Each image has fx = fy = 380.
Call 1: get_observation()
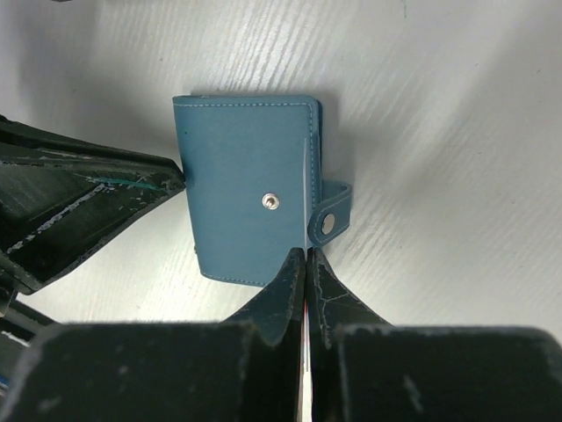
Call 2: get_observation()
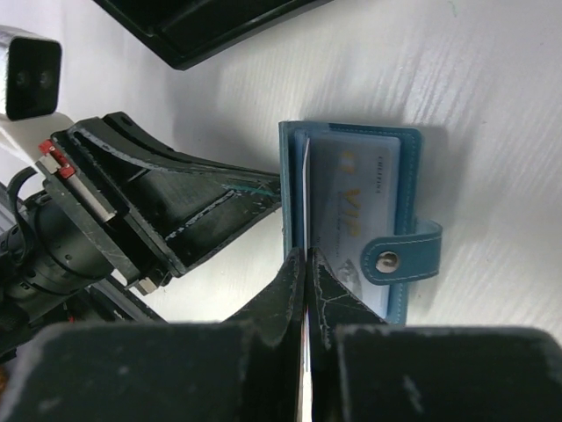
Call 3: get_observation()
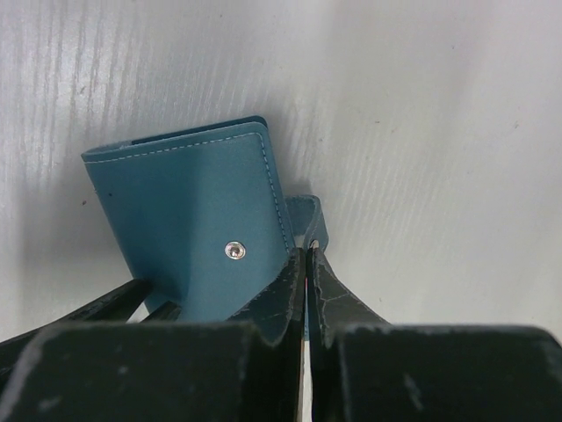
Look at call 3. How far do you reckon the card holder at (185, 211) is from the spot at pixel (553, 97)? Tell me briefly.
Roughly 19.0 centimeters in a straight line.
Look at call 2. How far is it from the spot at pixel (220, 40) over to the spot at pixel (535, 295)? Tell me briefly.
roughly 20.3 centimeters
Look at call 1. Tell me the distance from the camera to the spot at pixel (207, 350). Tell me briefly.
Somewhere near 3.4 centimeters.
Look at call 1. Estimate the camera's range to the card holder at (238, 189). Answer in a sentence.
The card holder at (238, 189) sits about 19.5 centimeters away.
